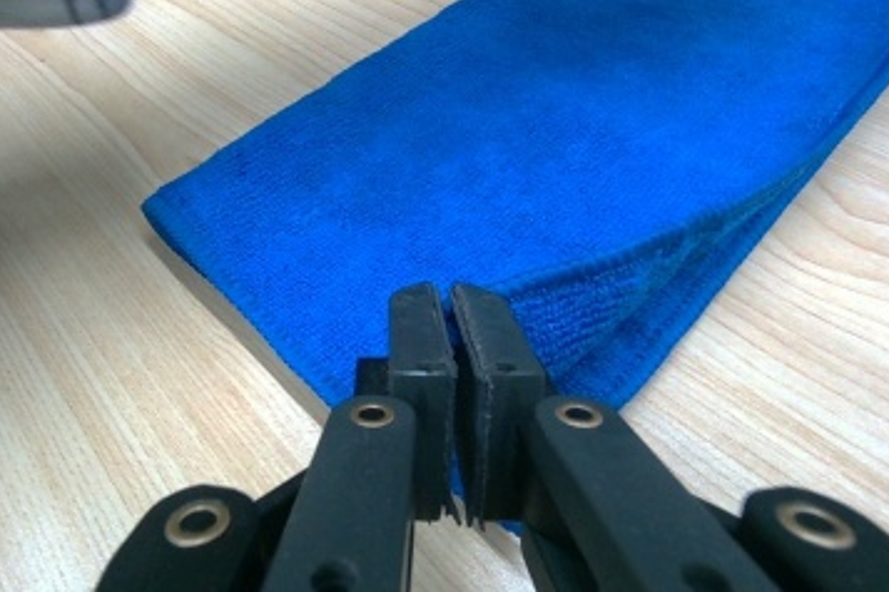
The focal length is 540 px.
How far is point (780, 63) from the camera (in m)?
0.192
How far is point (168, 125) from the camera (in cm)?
21.1
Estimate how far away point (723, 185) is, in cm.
16.4
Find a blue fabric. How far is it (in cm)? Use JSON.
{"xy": [559, 155], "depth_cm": 17.9}
